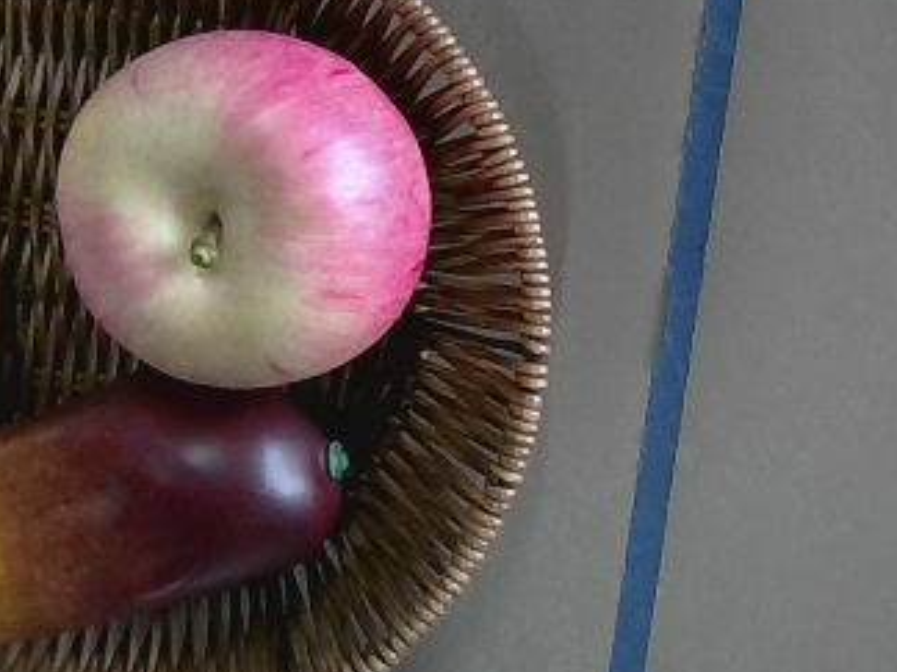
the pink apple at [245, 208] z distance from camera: 27.0 centimetres
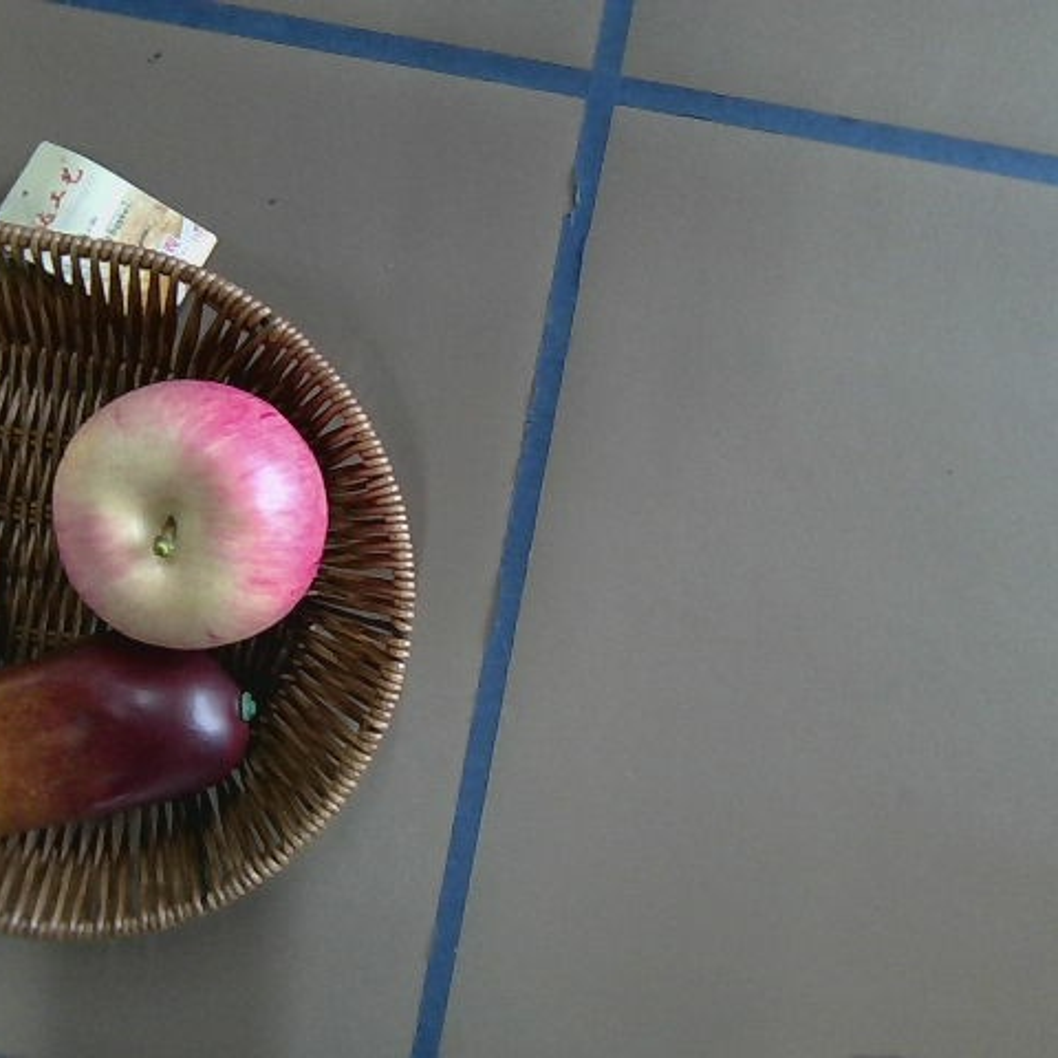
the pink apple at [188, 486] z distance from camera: 28.7 centimetres
